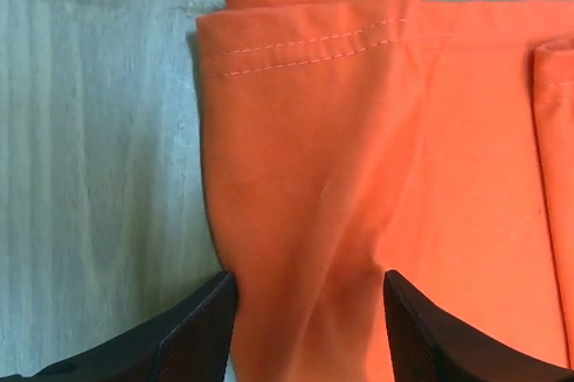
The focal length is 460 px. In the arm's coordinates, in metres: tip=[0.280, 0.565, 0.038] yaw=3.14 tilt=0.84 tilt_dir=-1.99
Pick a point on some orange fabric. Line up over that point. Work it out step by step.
Orange fabric: at (387, 130)
Spot straight below the gripper: (300, 277)
Gap right in the image ≈ 0.032 m
Gap up in the image ≈ 0.049 m
Image right, in the arm's axes = (cos(yaw), sin(yaw)) = (cos(3.14), sin(3.14)) = (-1.000, 0.002)
Image up, in the arm's axes = (-sin(yaw), cos(yaw)) = (-0.002, -1.000)
Move = gap right · image right + gap up · image up = 0.032 · (-1.000, 0.002) + 0.049 · (-0.002, -1.000) = (-0.032, -0.049) m
Target = tip + move = (0.280, 0.565) + (-0.032, -0.049) = (0.248, 0.516) m
Distance to move = √((-0.032)² + (-0.049)²) = 0.059 m
Lined up before the move (within 0.02 m)? 0.059 ≥ 0.02, so no
